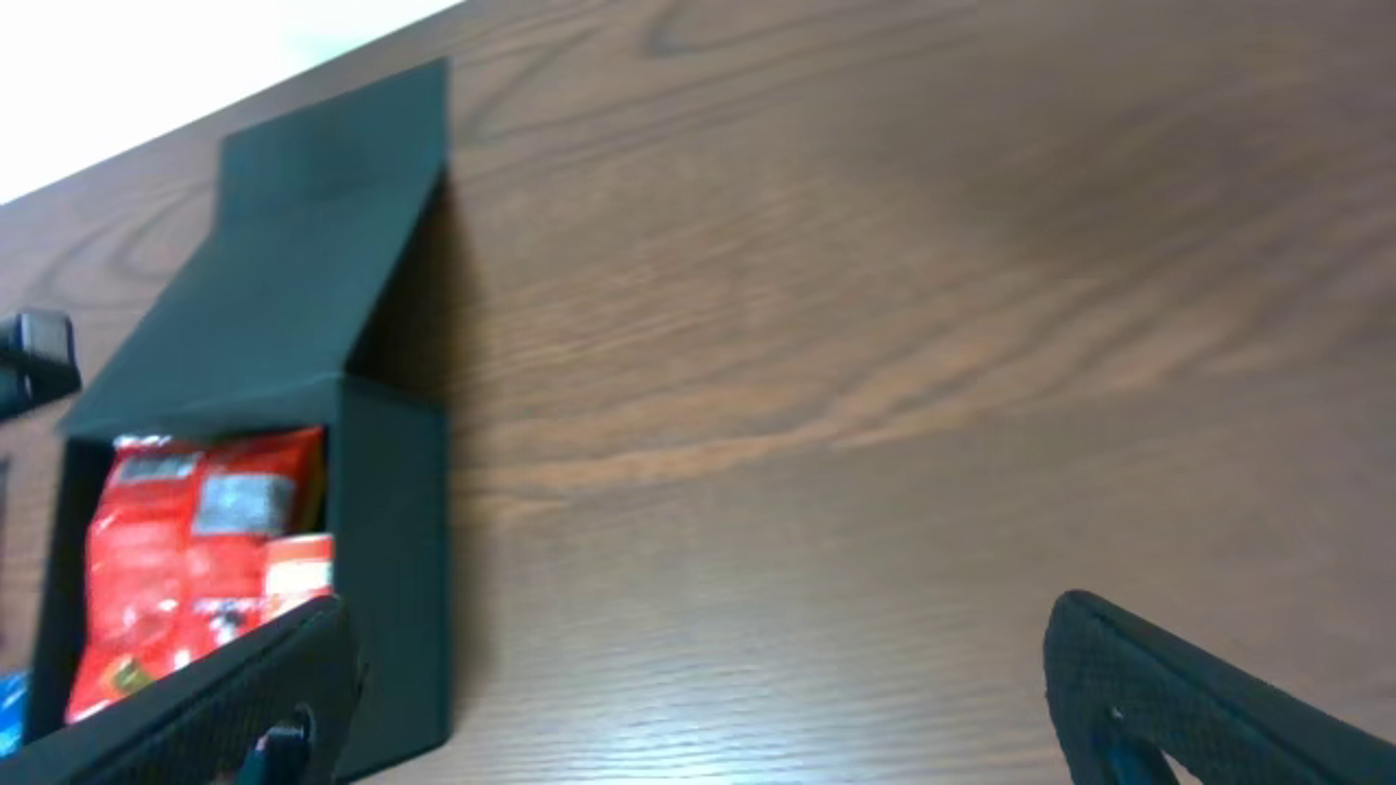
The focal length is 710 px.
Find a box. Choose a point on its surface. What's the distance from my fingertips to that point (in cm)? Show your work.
Where the fingertips would meet: at (690, 649), depth ~ 9.5 cm
Box: at (234, 363), depth ~ 37.3 cm
Forward = object depth - fingertip depth = 37.3 - 9.5 = 27.8 cm
Right of the fingertips ~ -24.2 cm
Down from the fingertips ~ -4.9 cm
Straight-line distance = sqrt(forward**2 + right**2 + down**2) = sqrt(27.8**2 + (-24.2)**2 + (-4.9)**2) = 37.2 cm
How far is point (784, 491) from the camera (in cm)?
33.5
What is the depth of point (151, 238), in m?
0.529
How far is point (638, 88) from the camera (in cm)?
41.5
